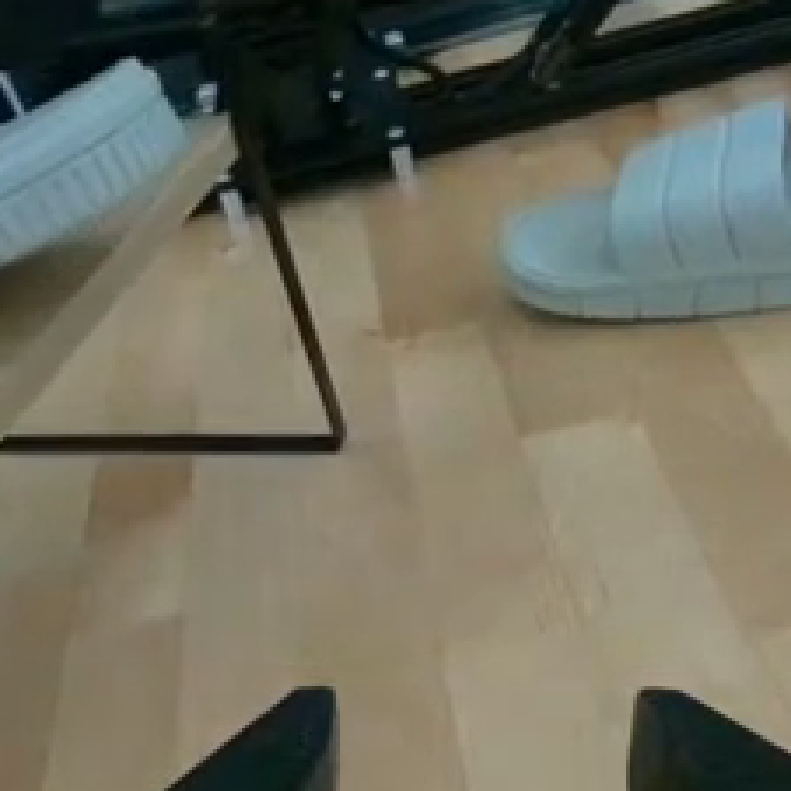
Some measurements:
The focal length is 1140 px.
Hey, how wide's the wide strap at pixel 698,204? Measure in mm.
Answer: About 70 mm.
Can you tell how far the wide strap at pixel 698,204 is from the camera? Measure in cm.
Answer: About 45.9 cm.
